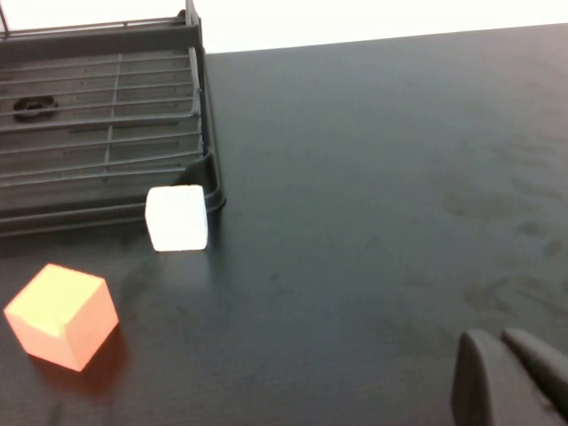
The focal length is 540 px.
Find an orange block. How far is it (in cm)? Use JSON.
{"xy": [62, 317], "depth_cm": 28.8}
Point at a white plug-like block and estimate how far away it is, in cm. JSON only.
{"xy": [176, 210], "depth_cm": 36.6}
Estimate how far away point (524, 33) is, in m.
0.672
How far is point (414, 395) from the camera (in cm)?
29.2
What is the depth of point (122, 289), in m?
0.348
